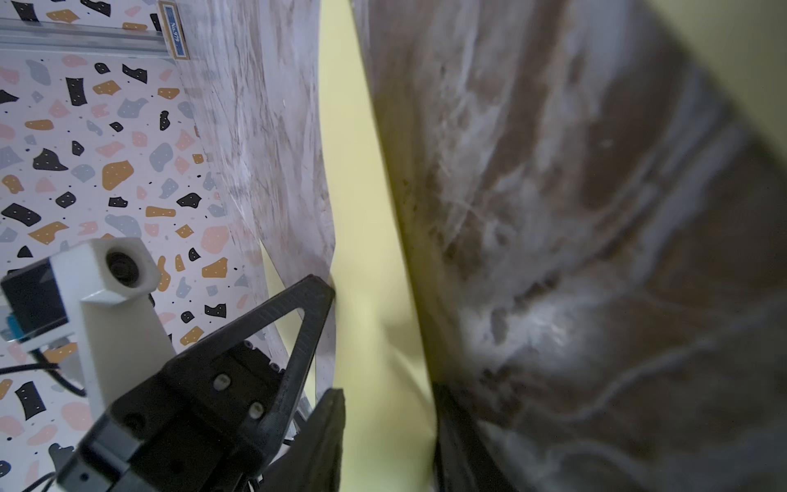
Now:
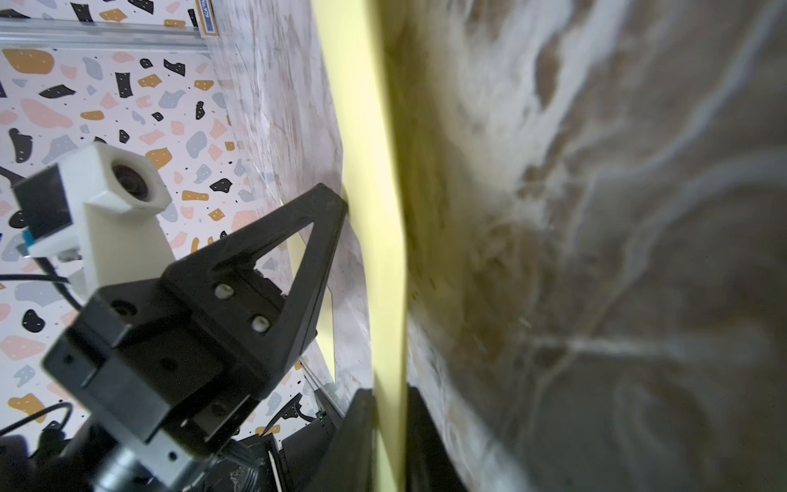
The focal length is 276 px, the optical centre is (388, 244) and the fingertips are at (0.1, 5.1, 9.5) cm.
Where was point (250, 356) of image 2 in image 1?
[247, 443]
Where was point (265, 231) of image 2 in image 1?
[260, 323]
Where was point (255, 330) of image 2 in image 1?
[252, 417]
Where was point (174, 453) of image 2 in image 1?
out of view
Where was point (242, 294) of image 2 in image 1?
[236, 378]
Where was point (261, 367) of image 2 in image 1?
[257, 452]
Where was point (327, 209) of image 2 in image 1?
[317, 301]
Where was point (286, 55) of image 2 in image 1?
[274, 141]
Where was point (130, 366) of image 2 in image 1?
[144, 478]
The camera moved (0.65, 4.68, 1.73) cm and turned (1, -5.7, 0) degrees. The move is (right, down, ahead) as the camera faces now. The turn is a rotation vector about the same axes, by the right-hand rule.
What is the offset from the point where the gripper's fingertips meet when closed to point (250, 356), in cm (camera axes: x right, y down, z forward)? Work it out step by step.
Same point in image 1: (247, 443)
Lens distortion: small, but non-square pixels can throw off triangulation
Estimated depth ≈ 11.6 cm
Right of the camera ≈ -5.8 cm
Down from the camera ≈ 4.4 cm
From the fingertips = (right, down, depth) − fingertips = (-5.8, 4.4, 11.6) − (0.1, 5.1, 9.5) = (-5.9, -0.7, 2.1) cm
Would closing now pinch that exact spot? no
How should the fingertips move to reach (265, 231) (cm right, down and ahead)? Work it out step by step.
Same point in image 1: (260, 323)
Lens distortion: small
With the camera's turn undone = (260, 323) rotated by (-1, 5.7, 0) degrees = (291, 325)
Shift in y = 325 − 231 = 94 px
Pixels from centre = 325 − 244 = 81 px
Depth = (focal length × move down − pixels from centre × move ahead) ÷ shift = (276 × 4.68 − 81 × 1.73) ÷ 94 = (1291.68 − 140.13) ÷ 94 = 1151.55 ÷ 94 = 12.3 cm
Right of the camera = (x − centre x) × depth ÷ focal length = (265 − 388) × 12.3 ÷ 276 = -5.5 cm
Down from the camera = (y − centre y) × depth ÷ focal length = (231 − 244) × 12.3 ÷ 276 = -0.6 cm
From the fingertips = (right, down, depth) − fingertips = (-5.5, -0.6, 12.3) − (0.1, 5.1, 9.5) = (-5.6, -5.7, 2.8) cm
Would closing now pinch that exact spot? no
